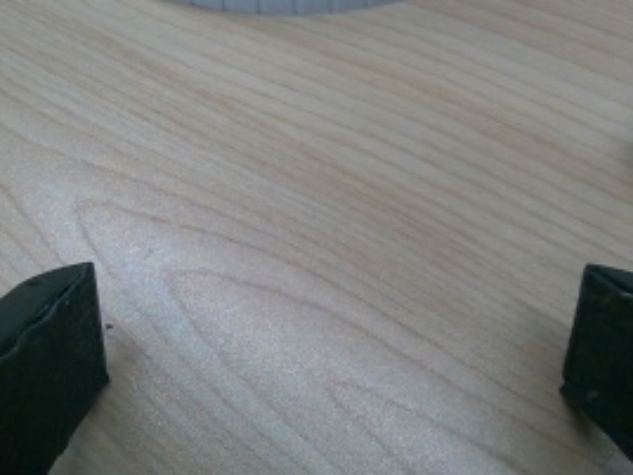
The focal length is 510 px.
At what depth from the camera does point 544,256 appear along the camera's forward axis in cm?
11.0

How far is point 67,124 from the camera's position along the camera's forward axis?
0.123 metres

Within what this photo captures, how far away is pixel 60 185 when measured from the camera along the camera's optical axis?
0.114 meters

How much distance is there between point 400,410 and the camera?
0.093m

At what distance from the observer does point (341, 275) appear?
0.349 feet

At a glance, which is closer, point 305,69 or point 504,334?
point 504,334

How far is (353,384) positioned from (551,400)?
0.036 metres

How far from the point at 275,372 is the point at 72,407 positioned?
0.036 m

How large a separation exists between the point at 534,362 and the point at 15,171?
120 mm

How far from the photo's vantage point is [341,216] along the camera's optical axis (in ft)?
0.372

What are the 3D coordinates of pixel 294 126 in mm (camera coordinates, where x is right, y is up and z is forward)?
(-6, 27, 125)

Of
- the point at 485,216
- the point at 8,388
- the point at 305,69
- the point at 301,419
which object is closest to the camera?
the point at 8,388

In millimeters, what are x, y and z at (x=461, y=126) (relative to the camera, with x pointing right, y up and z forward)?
(35, 27, 127)

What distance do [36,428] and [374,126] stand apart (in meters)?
0.095

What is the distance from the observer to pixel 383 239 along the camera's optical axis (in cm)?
11.1

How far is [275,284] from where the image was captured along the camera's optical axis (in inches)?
4.12

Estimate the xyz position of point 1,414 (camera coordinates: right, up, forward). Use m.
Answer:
(-0.037, -0.021, 0.057)

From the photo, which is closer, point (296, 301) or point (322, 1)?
point (296, 301)

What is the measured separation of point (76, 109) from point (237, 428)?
88 millimetres

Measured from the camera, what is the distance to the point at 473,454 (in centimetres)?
9.0

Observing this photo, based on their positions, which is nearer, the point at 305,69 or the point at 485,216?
the point at 485,216

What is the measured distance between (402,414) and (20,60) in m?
0.131

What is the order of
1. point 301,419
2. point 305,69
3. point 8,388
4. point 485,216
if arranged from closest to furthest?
point 8,388 → point 301,419 → point 485,216 → point 305,69
